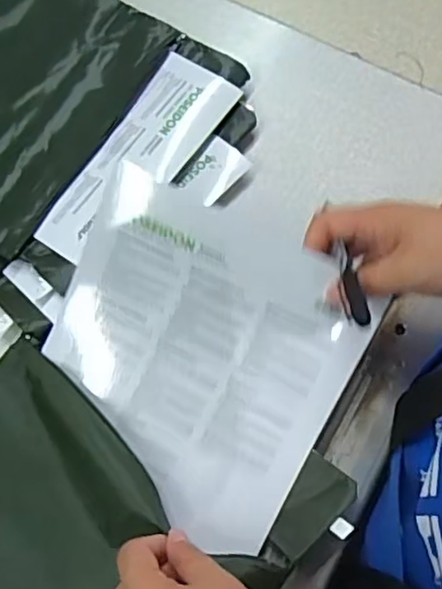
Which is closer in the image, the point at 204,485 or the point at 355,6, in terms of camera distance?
the point at 204,485

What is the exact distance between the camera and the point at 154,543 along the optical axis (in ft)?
1.186

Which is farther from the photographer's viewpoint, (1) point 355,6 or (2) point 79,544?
(1) point 355,6

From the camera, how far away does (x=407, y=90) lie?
1.841 feet

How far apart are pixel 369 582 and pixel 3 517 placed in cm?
26.4

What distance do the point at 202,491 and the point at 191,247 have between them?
172 mm

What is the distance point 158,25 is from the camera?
54.3cm

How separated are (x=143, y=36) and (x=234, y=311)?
0.279 meters

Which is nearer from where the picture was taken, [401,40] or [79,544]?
[79,544]

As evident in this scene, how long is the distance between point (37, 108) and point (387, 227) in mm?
316

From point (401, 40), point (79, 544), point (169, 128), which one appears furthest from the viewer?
point (401, 40)

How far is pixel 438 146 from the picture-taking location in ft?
1.798

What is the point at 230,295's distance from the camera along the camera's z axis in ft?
1.402

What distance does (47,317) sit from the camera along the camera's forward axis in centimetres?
45.8

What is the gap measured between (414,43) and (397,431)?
0.376 metres

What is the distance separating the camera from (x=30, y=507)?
42.7 cm

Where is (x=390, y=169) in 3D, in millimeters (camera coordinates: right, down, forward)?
(146, -109, 537)

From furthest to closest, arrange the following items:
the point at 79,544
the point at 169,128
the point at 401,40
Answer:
the point at 401,40
the point at 169,128
the point at 79,544

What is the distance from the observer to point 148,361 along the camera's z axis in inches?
17.38

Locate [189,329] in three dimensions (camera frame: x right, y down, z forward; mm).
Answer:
(-24, 26, 436)

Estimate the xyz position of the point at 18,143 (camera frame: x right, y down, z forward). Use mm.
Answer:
(-174, -128, 502)

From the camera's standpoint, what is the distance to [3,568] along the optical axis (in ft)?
1.350

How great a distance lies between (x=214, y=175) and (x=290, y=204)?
0.069m
